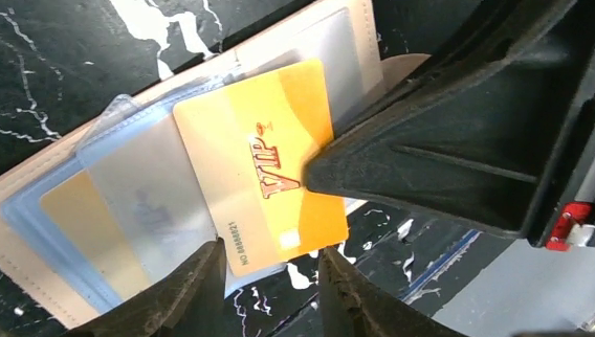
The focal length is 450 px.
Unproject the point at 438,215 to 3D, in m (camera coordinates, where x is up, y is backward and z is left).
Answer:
(-0.018, -0.170, -0.052)

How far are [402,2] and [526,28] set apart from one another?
73 millimetres

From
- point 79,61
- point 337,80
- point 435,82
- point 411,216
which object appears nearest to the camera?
point 79,61

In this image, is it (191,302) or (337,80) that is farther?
(337,80)

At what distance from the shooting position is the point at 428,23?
210 millimetres

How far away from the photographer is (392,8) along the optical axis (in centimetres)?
19.4

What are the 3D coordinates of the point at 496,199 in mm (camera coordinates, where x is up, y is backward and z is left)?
(-11, -168, -72)

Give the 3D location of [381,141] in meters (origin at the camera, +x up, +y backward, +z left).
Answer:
(0.009, -0.164, -0.030)

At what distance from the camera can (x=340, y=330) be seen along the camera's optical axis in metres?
0.09

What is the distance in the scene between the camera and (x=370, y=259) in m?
0.27

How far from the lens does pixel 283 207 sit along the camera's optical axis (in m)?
0.18

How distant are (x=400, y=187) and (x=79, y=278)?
12.1 centimetres

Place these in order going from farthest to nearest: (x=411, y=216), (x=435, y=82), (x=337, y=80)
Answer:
(x=411, y=216) > (x=337, y=80) > (x=435, y=82)

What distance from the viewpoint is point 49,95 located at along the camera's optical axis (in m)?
0.13

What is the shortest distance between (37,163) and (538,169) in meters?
0.16

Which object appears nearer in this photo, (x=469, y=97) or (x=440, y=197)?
(x=469, y=97)

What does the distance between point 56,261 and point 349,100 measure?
12.6 cm

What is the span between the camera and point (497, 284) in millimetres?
403

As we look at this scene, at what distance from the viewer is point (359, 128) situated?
0.548ft

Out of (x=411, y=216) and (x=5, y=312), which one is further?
(x=411, y=216)

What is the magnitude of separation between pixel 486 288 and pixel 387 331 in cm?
36.1

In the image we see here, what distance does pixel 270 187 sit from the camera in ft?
0.58

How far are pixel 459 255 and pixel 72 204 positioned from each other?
27.4 cm
